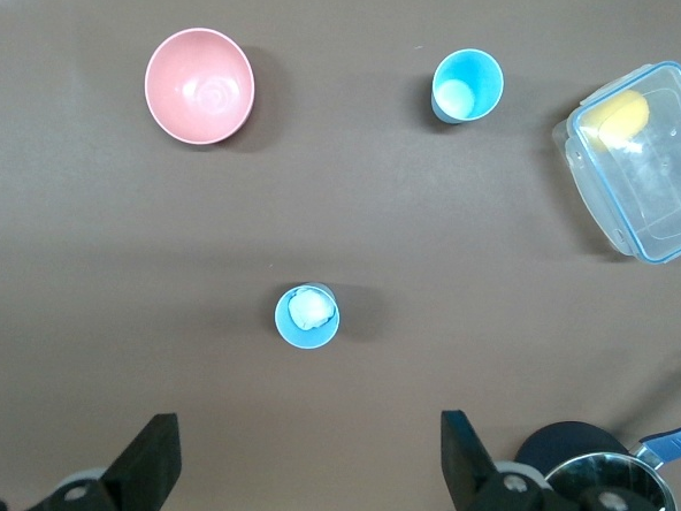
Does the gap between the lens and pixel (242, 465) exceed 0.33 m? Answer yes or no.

yes

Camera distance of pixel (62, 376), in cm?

around 64.7 cm

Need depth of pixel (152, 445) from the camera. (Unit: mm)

around 128 mm

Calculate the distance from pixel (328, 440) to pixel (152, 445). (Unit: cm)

around 55.2 cm

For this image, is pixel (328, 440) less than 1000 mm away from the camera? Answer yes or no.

yes

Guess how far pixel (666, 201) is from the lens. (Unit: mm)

around 513 mm

